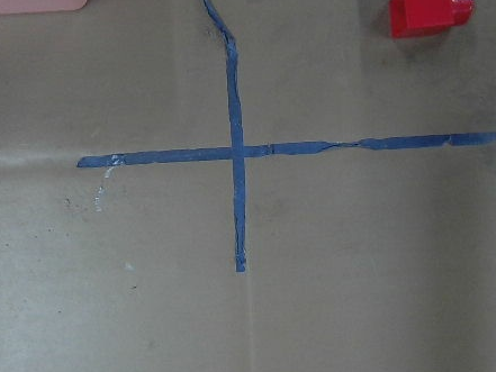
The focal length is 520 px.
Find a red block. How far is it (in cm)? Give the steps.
Pixel: (426, 10)
Edges: (389, 14), (474, 4)
Apparent size = √((474 - 389)² + (14 - 4)²) = 86 px
Real size ≈ 6.2 cm
Depth = focal length · real size / apparent size = 520 · 6.2 / 86 = 37.5 cm
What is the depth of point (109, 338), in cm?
45.4
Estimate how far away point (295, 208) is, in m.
0.441
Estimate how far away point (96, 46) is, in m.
0.418
